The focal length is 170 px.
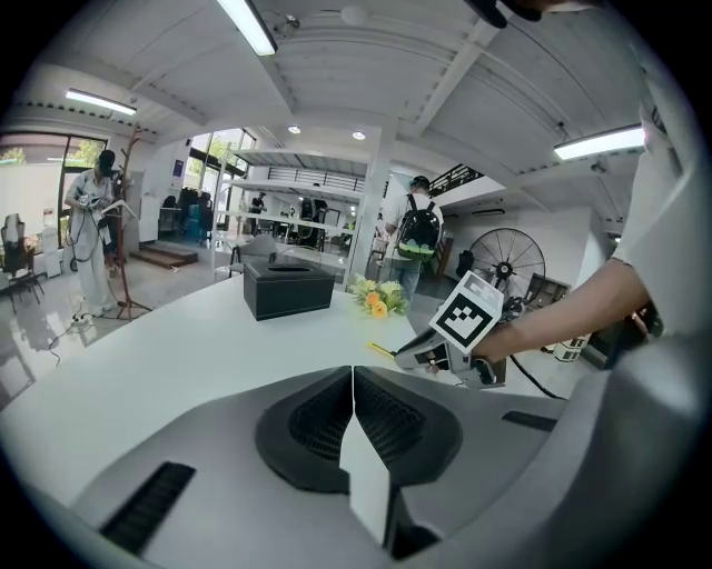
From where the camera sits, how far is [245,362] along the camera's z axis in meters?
0.222

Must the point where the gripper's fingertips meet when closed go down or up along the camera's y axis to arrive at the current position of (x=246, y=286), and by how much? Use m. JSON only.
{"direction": "up", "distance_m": 0.053}

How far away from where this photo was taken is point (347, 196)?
182.6 cm

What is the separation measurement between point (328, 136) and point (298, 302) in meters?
7.733

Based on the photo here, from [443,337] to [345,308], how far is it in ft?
0.995

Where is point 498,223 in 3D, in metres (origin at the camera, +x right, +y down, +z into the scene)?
(3.857, -1.651, 3.497)

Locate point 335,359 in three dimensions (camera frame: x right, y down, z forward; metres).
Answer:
(-0.033, 0.131, 0.283)

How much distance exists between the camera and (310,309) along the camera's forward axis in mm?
420

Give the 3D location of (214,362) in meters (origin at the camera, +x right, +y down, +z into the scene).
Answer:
(-0.212, 0.118, 0.198)

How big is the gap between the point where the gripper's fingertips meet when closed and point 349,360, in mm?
198

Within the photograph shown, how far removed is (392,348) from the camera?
0.347 metres

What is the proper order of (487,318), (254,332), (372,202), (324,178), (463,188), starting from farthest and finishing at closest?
(324,178) > (463,188) > (372,202) > (254,332) > (487,318)

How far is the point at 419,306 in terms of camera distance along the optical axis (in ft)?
9.604

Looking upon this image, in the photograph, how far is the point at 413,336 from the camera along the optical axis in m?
0.411

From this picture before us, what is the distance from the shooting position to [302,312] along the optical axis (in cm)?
40.4

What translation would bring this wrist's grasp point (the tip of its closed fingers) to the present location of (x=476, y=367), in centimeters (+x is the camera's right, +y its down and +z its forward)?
(15.9, 5.8, 7.5)

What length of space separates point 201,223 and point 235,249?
319.3 cm

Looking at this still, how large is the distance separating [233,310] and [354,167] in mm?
2243

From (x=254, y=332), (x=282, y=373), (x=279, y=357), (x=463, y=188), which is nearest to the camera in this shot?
(x=282, y=373)

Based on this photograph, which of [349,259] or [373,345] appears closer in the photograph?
[373,345]

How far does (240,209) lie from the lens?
6.314 ft

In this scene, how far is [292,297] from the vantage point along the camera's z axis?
0.367m

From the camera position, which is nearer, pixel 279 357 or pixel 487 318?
pixel 487 318

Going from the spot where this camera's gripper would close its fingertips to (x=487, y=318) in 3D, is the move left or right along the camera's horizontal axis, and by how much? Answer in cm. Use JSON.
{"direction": "right", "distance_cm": 15.1}

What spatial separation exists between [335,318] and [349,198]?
1922mm

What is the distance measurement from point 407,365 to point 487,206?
5.426 meters
